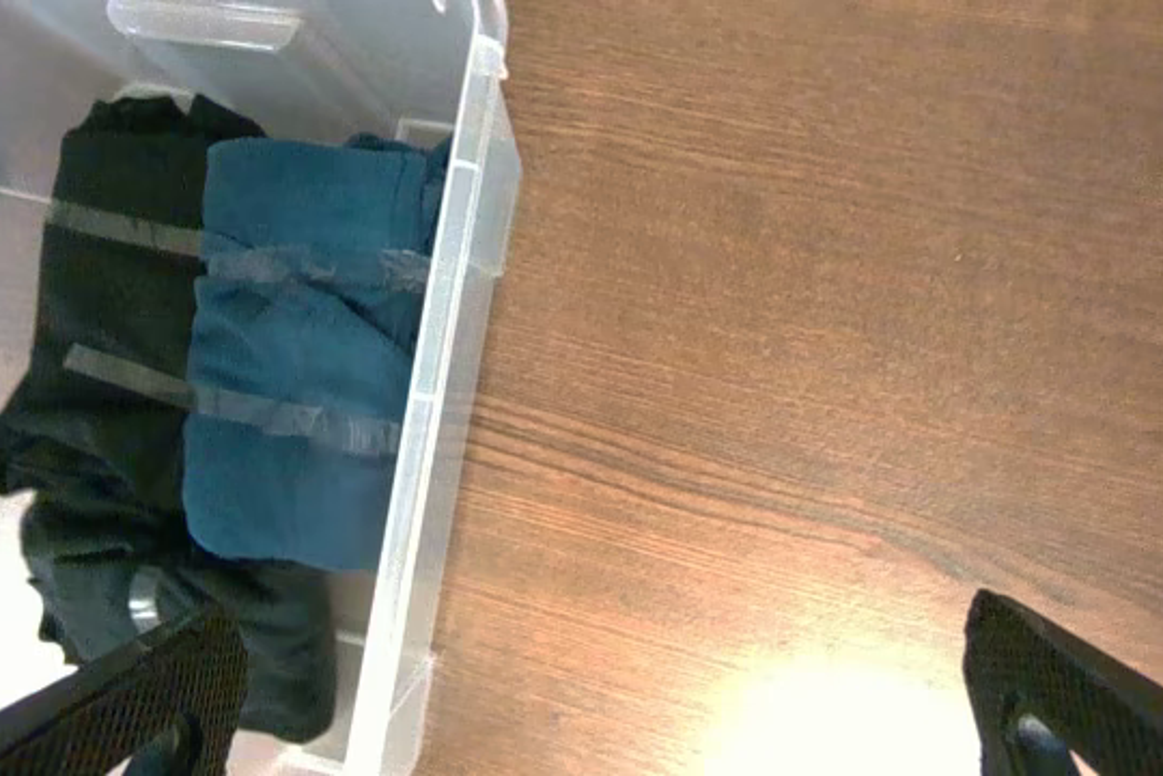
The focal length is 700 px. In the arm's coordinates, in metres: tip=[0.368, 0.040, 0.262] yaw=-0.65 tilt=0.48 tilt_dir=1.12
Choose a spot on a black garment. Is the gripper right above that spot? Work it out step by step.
Black garment: at (78, 440)
Going straight down, the gripper lands at: (634, 474)
Gap right in the picture ≈ -0.258 m
Gap up in the picture ≈ 0.019 m
Picture right, in the arm's axes = (cos(yaw), sin(yaw)) = (cos(-0.65), sin(-0.65)) = (0.796, -0.605)
Picture up, in the arm's axes = (-sin(yaw), cos(yaw)) = (0.605, 0.796)
Move = gap right × picture right + gap up × picture up = -0.258 × (0.796, -0.605) + 0.019 × (0.605, 0.796) = (-0.194, 0.171) m
New position = tip + move = (0.368, 0.040) + (-0.194, 0.171) = (0.174, 0.211) m
Length of the move = √((-0.194)² + 0.171²) = 0.259 m
Lined up (within 0.02 m)? 0.259 ≥ 0.02, so no
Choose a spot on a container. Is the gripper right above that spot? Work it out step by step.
Container: at (332, 67)
Going straight down, the gripper lands at: (634, 474)
Gap right in the picture ≈ -0.131 m
Gap up in the picture ≈ 0.184 m
Picture right, in the arm's axes = (cos(yaw), sin(yaw)) = (cos(-0.65), sin(-0.65)) = (0.796, -0.605)
Picture up, in the arm's axes = (-sin(yaw), cos(yaw)) = (0.605, 0.796)
Move = gap right × picture right + gap up × picture up = -0.131 × (0.796, -0.605) + 0.184 × (0.605, 0.796) = (0.007, 0.226) m
New position = tip + move = (0.368, 0.040) + (0.007, 0.226) = (0.375, 0.266) m
Length of the move = √(0.007² + 0.226²) = 0.226 m
Lined up (within 0.02 m)? 0.226 ≥ 0.02, so no
